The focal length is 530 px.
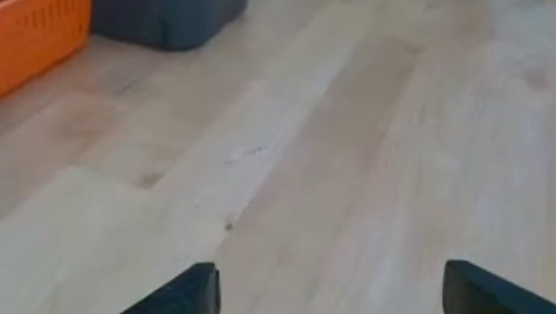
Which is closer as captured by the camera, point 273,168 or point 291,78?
point 273,168

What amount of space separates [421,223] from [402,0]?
1.027 ft

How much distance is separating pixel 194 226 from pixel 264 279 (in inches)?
1.70

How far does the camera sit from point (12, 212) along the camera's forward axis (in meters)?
0.234

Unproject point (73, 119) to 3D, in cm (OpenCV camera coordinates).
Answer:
(-11.6, -2.1, 29.9)

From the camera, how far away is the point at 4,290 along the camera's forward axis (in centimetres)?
20.0

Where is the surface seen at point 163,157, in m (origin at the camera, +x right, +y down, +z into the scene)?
(-0.060, 0.000, 0.278)

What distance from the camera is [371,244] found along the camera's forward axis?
9.36 inches

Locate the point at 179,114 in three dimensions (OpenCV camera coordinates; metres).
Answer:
(-0.058, -0.024, 0.312)

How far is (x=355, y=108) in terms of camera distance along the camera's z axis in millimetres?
334

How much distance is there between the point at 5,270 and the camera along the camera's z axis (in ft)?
0.682

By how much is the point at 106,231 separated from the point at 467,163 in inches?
7.71

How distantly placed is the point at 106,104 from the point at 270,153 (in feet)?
0.344

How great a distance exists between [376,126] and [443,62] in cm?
11.7

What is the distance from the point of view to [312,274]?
0.725 ft

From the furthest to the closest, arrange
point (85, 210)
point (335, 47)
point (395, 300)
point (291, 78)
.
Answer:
point (335, 47) → point (291, 78) → point (85, 210) → point (395, 300)

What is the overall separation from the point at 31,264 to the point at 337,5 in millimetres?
355

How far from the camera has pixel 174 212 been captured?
0.244 meters

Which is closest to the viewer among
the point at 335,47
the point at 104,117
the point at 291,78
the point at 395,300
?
the point at 395,300

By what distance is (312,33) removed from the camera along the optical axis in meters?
0.423

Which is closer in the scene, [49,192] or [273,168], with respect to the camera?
[49,192]

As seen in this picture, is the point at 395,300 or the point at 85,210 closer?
the point at 395,300

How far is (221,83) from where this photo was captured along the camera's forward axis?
1.132 feet
